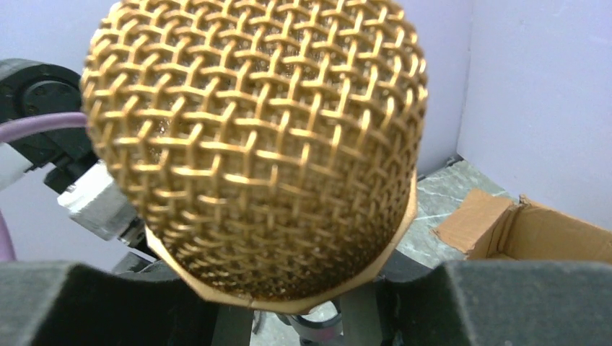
the spot at pixel (285, 38) z-depth ... 52 mm
distance camera to the spot at pixel (71, 36) ... 350 mm
measured depth of the spot at pixel (239, 299) ... 64 mm
the spot at pixel (456, 99) compared to the spot at pixel (542, 94), nearer ... The spot at pixel (542, 94)
Euclidean the spot at pixel (285, 38)–the spot at pixel (71, 36) ... 421 mm
lens-to-spot at pixel (587, 209) distance ... 482 mm
the spot at pixel (588, 294) depth from viewpoint ... 32 mm
measured distance the spot at pixel (542, 94) to the spot at pixel (588, 294) ... 569 mm
